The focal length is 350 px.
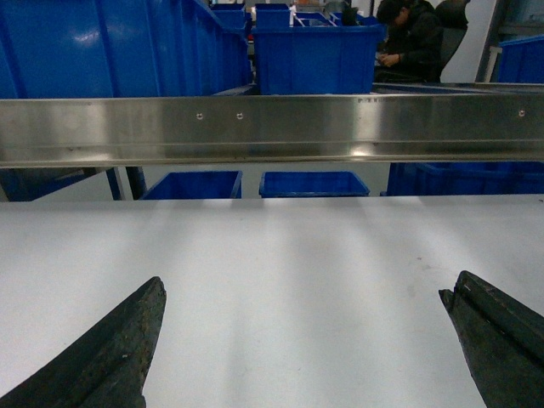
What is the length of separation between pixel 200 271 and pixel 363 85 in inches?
30.79

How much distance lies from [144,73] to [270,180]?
1085 mm

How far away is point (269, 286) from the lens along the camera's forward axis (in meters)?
0.42

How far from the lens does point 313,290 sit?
41.1 cm

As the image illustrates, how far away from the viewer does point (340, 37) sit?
0.93m

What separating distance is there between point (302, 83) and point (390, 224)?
0.60 m

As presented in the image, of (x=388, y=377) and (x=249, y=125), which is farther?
(x=249, y=125)

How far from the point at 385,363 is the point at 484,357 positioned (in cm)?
25.9

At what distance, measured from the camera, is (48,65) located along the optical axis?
478 millimetres

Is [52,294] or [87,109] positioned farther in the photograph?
[87,109]

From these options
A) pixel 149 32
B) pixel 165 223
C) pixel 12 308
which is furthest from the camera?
pixel 165 223

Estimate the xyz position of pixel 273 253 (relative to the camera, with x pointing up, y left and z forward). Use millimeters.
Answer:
(-56, 10, 475)

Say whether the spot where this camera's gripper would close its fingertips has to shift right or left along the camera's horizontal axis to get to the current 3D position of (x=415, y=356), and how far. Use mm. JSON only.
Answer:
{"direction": "right", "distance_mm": 121}

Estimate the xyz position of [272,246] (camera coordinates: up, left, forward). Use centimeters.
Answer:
(-4.8, 1.1, 49.0)

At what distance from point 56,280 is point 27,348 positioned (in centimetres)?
10.4

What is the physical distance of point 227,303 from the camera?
0.39 meters

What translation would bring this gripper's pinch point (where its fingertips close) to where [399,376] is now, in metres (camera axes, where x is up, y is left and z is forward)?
(-0.126, -0.100, 0.211)

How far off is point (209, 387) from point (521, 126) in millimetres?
560

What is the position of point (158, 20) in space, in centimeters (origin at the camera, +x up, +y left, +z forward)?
(26.0, 16.4, 46.0)

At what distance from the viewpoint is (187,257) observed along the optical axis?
1.538 ft

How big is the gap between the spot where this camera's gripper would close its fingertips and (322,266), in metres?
0.36

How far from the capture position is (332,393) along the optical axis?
298 mm

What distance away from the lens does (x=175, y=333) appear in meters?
0.36

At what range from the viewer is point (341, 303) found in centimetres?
39.2

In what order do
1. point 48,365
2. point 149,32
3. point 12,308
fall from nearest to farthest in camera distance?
point 48,365
point 12,308
point 149,32

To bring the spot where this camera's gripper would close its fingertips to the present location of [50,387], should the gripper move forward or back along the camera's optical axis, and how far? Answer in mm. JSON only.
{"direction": "back", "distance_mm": 38}

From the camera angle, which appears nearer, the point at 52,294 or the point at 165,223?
the point at 52,294
